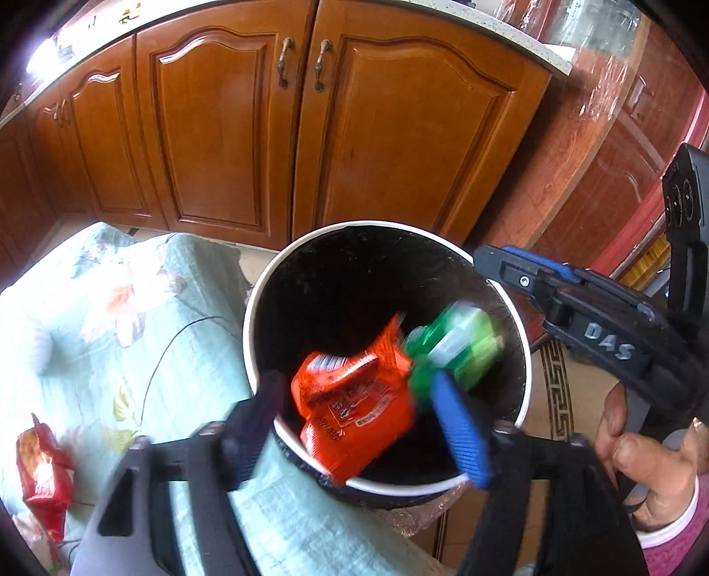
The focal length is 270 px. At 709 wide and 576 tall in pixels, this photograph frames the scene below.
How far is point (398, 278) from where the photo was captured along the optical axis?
0.756ft

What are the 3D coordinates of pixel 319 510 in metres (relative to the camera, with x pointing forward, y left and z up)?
(0.106, 0.019, -0.103)

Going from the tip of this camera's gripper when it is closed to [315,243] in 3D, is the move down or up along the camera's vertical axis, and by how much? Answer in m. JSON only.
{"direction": "up", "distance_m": 0.074}

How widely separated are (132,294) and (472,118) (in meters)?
0.56

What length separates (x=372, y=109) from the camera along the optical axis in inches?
16.45

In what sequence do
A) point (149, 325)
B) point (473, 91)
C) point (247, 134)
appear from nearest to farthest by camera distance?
point (149, 325) → point (473, 91) → point (247, 134)

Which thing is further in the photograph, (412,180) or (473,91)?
(412,180)

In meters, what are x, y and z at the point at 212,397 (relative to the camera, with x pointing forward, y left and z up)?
(0.126, 0.079, -0.051)

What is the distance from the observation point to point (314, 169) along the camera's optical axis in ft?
1.77

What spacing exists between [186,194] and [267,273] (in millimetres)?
693

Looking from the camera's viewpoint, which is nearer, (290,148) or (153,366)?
(153,366)

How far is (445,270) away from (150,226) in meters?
0.97

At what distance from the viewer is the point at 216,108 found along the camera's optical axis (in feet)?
1.36

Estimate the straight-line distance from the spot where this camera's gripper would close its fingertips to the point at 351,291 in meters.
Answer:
0.10

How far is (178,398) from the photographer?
12.1cm

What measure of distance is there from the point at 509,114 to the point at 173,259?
567 mm

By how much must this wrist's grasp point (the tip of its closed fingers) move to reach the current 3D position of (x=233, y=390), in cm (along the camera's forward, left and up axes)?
(0.4, 6.8, -1.4)

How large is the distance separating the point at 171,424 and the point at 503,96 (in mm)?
615

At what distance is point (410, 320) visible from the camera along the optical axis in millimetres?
255

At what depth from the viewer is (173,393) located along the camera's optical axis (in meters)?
0.12

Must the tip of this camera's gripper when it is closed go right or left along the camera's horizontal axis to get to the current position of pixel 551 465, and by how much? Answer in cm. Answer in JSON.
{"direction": "right", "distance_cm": 5.7}

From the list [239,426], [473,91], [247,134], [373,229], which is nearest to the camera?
[239,426]

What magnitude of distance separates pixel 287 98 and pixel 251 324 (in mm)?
491

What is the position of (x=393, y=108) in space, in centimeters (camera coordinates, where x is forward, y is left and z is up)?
(41.2, -6.5, 35.7)

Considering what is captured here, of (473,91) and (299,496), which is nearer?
(299,496)

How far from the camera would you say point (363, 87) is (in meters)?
0.38

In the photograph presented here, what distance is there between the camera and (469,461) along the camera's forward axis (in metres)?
0.07
